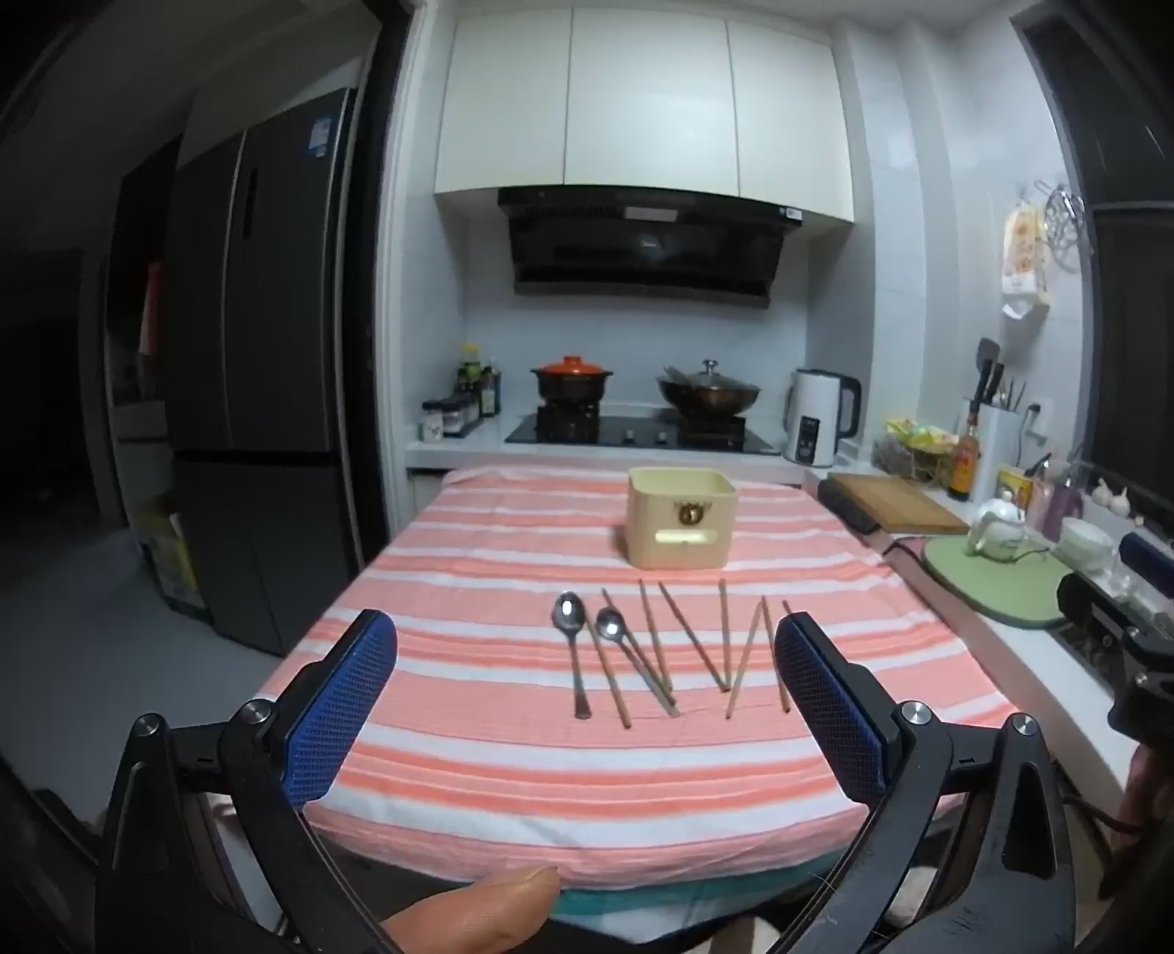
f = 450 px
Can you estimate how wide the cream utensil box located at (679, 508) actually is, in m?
0.165 m.
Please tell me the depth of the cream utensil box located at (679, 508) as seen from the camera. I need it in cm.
65.5 cm.
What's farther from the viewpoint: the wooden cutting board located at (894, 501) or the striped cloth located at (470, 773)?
The wooden cutting board.
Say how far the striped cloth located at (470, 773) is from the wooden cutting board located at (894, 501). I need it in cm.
87.9 cm.
